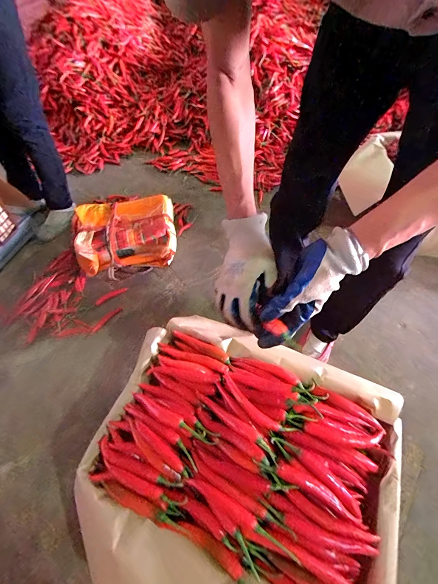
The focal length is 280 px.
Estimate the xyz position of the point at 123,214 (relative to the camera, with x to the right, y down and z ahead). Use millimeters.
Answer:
(-364, -296, 1062)

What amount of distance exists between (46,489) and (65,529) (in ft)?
0.375

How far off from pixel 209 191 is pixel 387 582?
1312 mm

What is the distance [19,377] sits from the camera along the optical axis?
2.779ft

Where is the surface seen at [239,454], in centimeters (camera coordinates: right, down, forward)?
(3.1, 24.8, 42.4)

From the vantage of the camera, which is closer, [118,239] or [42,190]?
[118,239]

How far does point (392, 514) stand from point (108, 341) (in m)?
0.810

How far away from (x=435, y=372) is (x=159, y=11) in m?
2.533

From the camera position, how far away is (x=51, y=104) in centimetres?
156.2

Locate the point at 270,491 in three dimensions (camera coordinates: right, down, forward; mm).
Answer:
(73, 285, 398)

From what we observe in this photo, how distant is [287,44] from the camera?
143.1 centimetres

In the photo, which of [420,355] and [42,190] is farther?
[42,190]

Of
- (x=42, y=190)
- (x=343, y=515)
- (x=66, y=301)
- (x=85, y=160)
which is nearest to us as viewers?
(x=343, y=515)

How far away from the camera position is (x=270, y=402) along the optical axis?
46.0cm

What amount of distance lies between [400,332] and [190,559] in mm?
817

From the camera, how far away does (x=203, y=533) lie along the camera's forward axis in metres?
0.385

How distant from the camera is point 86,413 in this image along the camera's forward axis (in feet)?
2.581

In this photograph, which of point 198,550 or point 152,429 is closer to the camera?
point 198,550

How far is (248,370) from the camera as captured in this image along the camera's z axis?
1.644 ft

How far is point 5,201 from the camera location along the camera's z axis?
103.0 cm

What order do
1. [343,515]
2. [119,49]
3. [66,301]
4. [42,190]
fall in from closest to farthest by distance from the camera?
[343,515]
[66,301]
[42,190]
[119,49]

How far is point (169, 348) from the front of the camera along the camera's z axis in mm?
541

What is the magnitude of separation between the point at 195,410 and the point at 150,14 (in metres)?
2.459
